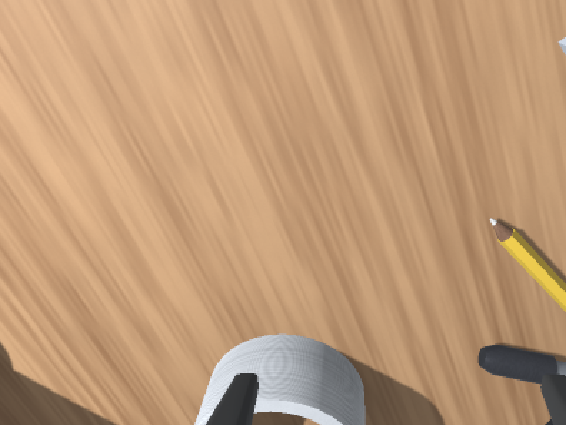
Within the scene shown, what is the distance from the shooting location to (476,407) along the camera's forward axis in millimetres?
304

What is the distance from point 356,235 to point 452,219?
48 millimetres

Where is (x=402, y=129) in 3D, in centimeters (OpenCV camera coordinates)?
(5.5, -3.8, 23.8)

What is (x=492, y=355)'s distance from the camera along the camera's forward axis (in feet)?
0.892

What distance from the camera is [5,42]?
0.805 feet

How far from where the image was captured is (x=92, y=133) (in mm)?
259

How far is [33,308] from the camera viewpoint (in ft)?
1.015

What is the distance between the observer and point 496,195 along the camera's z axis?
9.66 inches

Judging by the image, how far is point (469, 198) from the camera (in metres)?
0.248

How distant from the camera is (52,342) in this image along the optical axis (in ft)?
1.046

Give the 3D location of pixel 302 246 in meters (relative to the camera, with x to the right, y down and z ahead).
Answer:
(0.011, 0.017, 0.271)
